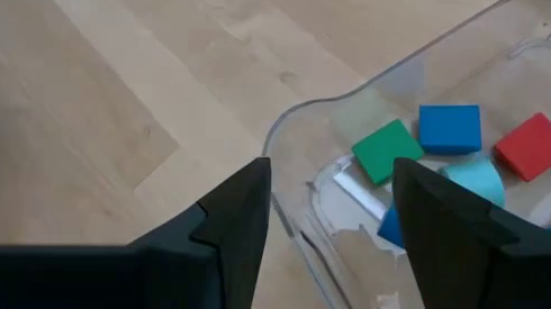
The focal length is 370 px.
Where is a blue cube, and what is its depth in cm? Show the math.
Position in the image: (449, 123)
Opposite edges: (418, 130), (480, 129)
Apparent size = sqrt((480 - 418)^2 + (130 - 129)^2) = 62 px
True size ≈ 4.0 cm
Distance = focal length * true size / apparent size = 370 * 4.0 / 62 = 23.9 cm
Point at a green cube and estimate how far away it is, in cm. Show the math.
Position in the image: (389, 144)
Opposite edges: (364, 167), (410, 135)
Apparent size = sqrt((410 - 364)^2 + (167 - 135)^2) = 56 px
True size ≈ 3.8 cm
Distance = focal length * true size / apparent size = 370 * 3.8 / 56 = 25.1 cm
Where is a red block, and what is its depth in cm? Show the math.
Position in the image: (534, 146)
Opposite edges: (517, 128), (547, 167)
Apparent size = sqrt((547 - 517)^2 + (167 - 128)^2) = 49 px
True size ≈ 2.9 cm
Distance = focal length * true size / apparent size = 370 * 2.9 / 49 = 21.9 cm
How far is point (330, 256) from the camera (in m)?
0.245
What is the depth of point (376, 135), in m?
0.247
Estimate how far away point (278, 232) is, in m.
0.255
